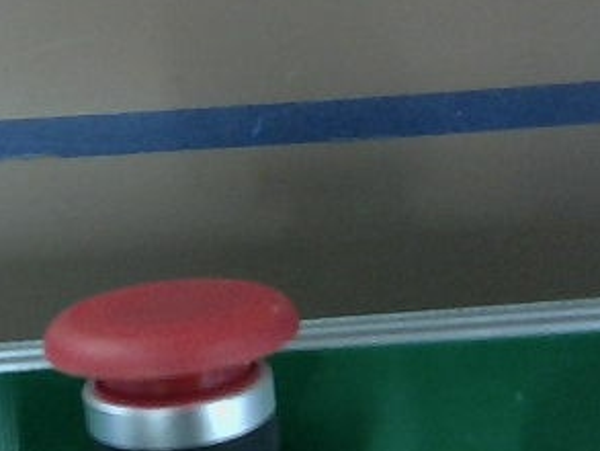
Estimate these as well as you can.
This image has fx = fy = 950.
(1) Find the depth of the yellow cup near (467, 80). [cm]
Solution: Can't see any yellow cup.
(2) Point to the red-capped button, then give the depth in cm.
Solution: (173, 361), 14.2 centimeters
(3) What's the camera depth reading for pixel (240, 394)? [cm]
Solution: 14.6
